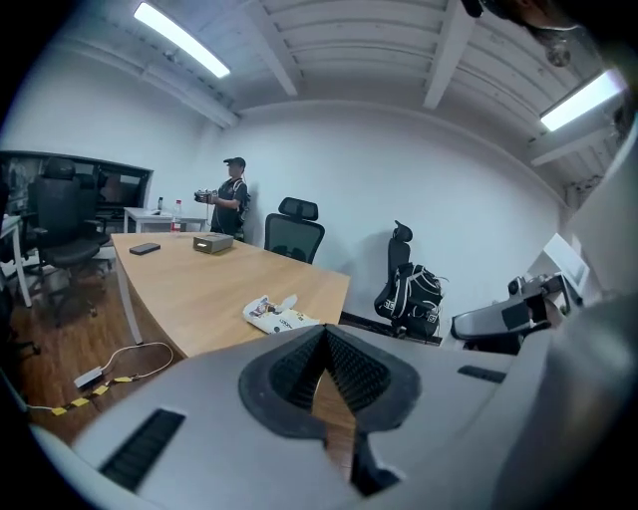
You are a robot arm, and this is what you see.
How far does the camera sit from pixel x=310, y=310 in m? Roughly is fine. Just the number.
Answer:
0.4
Farther one, pixel x=423, y=273 or pixel x=225, y=214?
Answer:
pixel x=225, y=214
Pixel x=357, y=180 is it farther from camera than pixel x=189, y=228?
Answer:
No
